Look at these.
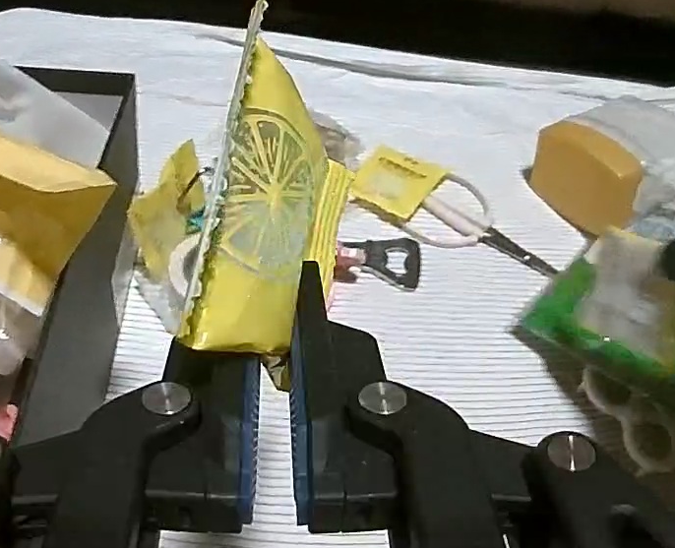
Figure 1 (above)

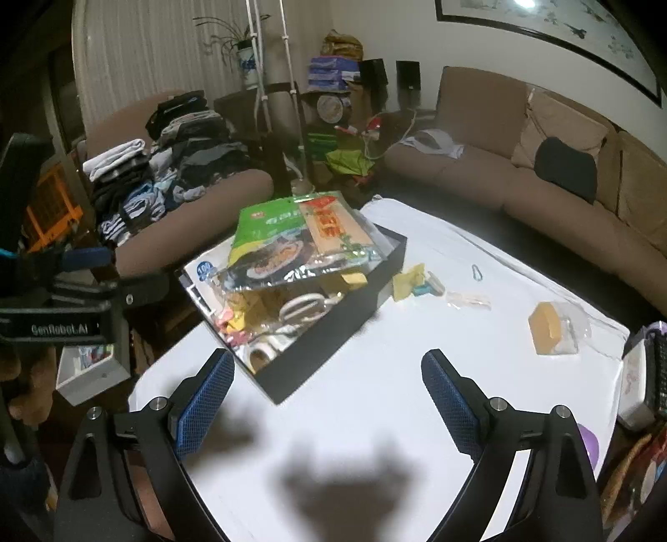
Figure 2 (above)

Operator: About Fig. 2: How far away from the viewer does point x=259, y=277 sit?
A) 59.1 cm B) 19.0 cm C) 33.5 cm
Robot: C
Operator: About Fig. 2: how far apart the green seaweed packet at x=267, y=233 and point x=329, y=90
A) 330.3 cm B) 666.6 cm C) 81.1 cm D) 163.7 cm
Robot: D
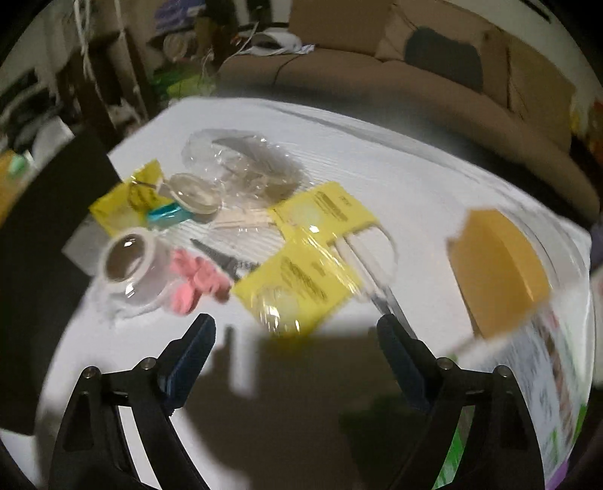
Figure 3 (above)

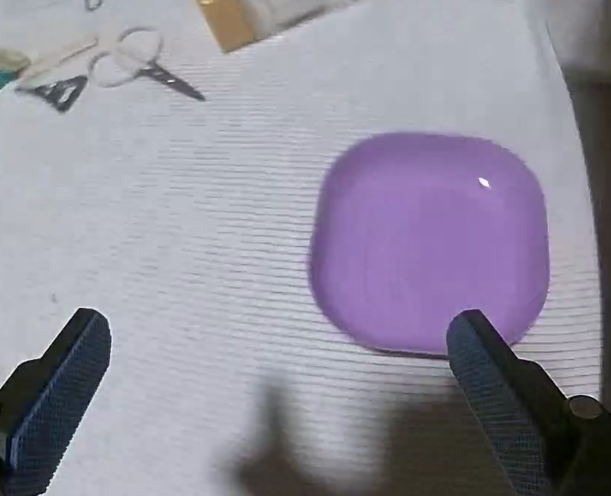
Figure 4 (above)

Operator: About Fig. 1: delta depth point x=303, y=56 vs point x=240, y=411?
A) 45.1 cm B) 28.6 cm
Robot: A
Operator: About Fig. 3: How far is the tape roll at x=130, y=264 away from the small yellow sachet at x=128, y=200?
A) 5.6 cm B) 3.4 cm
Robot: A
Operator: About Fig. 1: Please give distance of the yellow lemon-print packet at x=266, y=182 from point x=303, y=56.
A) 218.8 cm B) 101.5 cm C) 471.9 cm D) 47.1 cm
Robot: D
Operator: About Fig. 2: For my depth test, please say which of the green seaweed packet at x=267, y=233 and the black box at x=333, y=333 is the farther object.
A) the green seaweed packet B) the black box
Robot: A
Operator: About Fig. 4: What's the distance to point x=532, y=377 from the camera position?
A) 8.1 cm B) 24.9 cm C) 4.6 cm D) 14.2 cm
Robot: A
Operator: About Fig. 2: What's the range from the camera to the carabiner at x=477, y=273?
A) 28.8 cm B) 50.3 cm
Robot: B
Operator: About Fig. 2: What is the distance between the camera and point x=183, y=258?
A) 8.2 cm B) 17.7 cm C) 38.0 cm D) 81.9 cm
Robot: D
